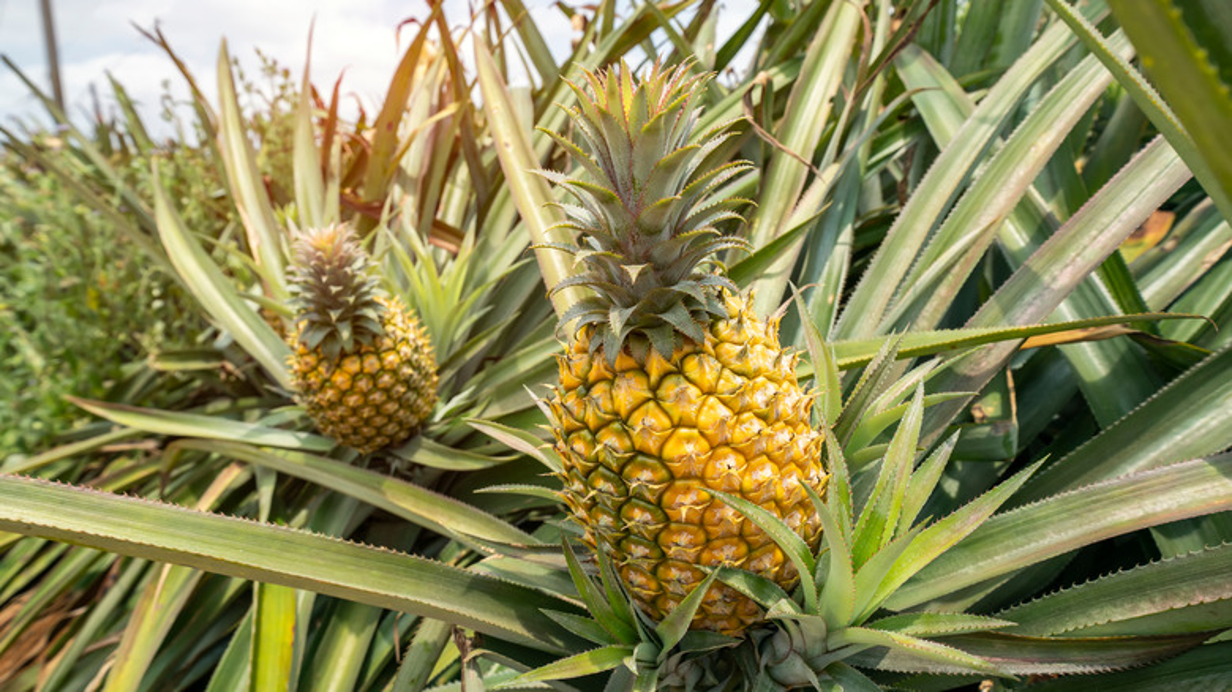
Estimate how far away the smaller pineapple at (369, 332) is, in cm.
90.3
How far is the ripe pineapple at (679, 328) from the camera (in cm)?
66.8
